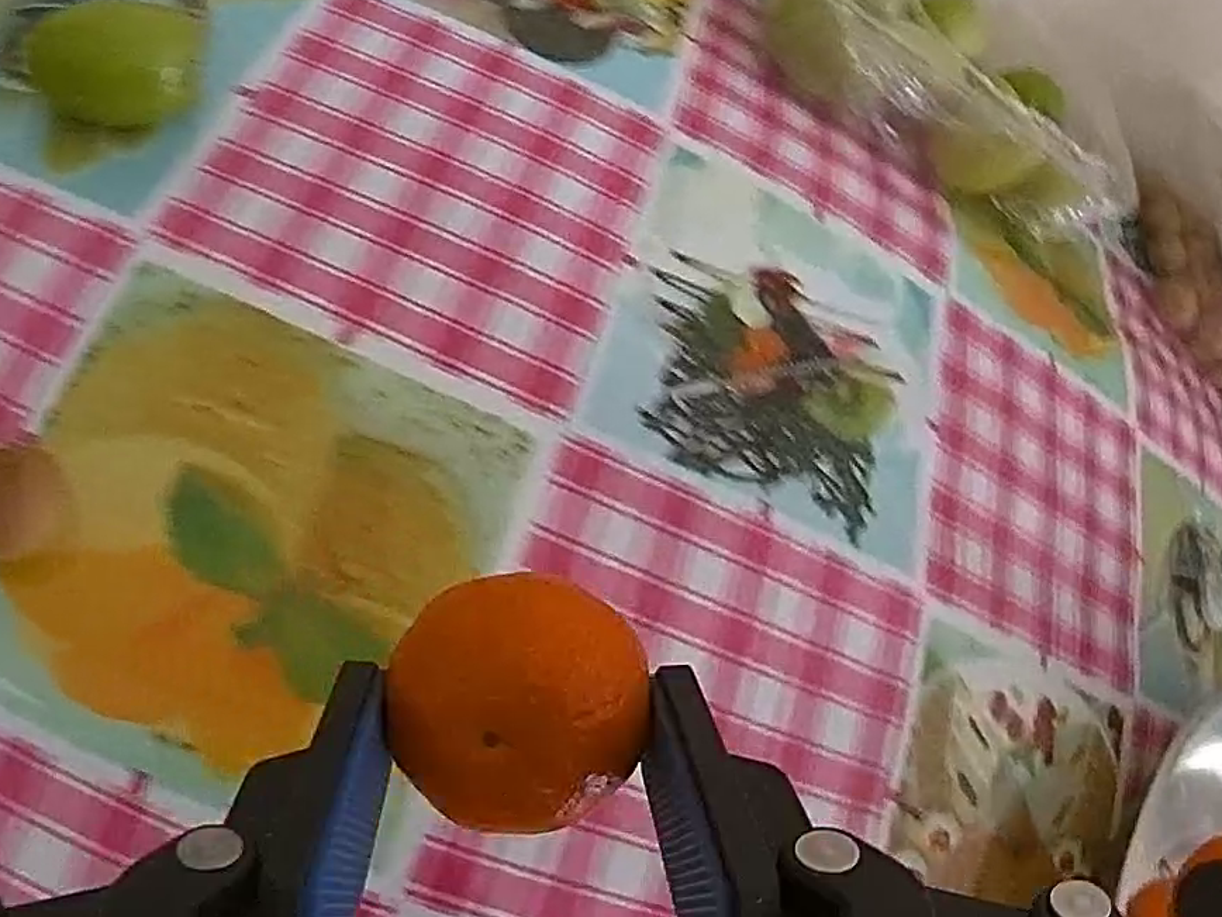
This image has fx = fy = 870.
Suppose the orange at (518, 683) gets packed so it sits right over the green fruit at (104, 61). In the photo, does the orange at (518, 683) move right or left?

left

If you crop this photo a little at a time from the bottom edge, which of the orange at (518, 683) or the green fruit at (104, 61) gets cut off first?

the orange

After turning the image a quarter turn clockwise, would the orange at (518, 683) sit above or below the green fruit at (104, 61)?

below

